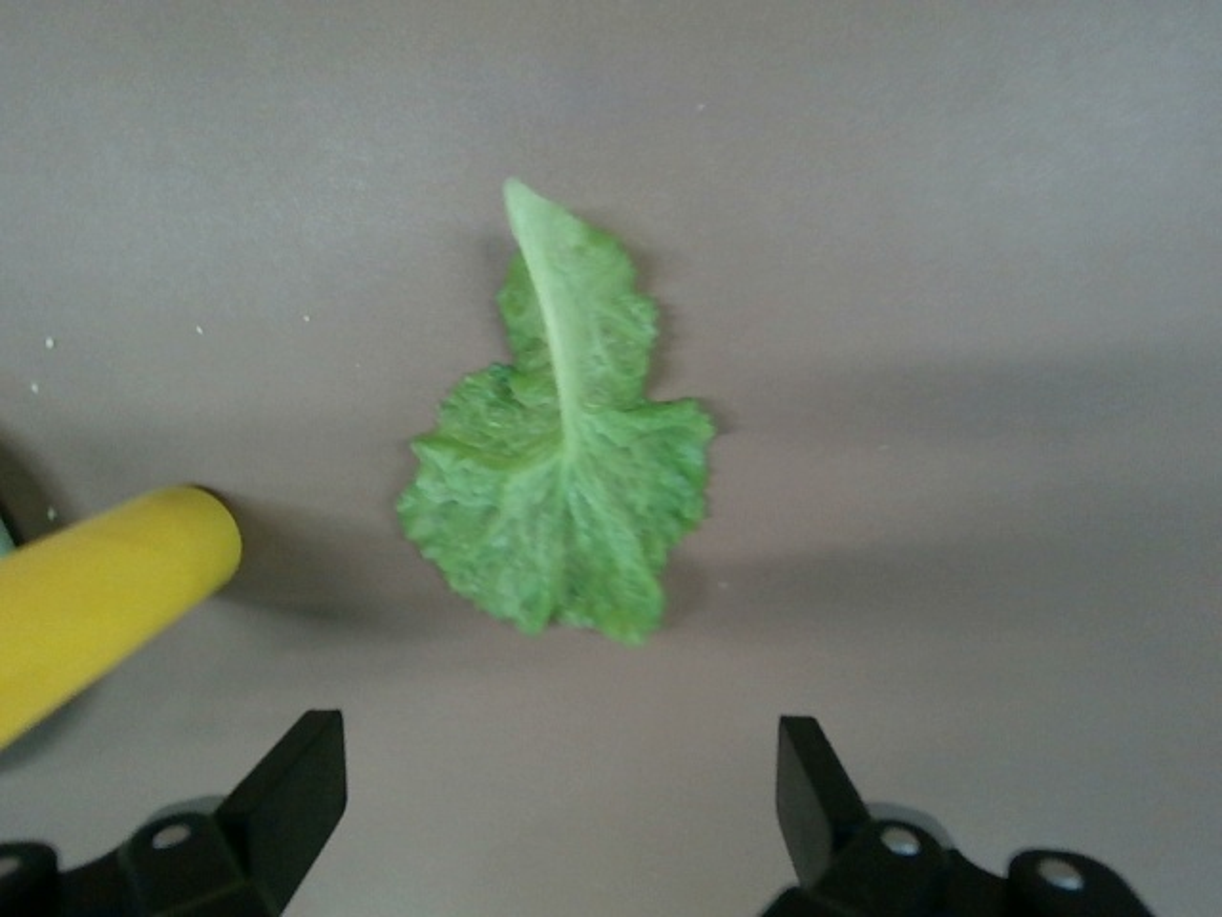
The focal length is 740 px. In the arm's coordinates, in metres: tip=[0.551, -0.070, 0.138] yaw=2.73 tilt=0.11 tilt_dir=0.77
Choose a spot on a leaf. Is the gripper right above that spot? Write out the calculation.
Leaf: pixel (548, 501)
Where the gripper would land: (598, 546)
Gap right in the picture ≈ -0.017 m
Gap up in the picture ≈ 0.020 m
Picture right, in the arm's axes = (cos(yaw), sin(yaw)) = (cos(2.73), sin(2.73)) = (-0.916, 0.400)
Picture up, in the arm's axes = (-sin(yaw), cos(yaw)) = (-0.400, -0.916)
Move = gap right × picture right + gap up × picture up = -0.017 × (-0.916, 0.400) + 0.020 × (-0.400, -0.916) = (0.008, -0.025) m
Target = tip + move = (0.551, -0.070) + (0.008, -0.025) = (0.559, -0.095) m
Distance to move = √(0.008² + (-0.025)²) = 0.026 m
Lined up (within 0.02 m)? 0.026 ≥ 0.02, so no
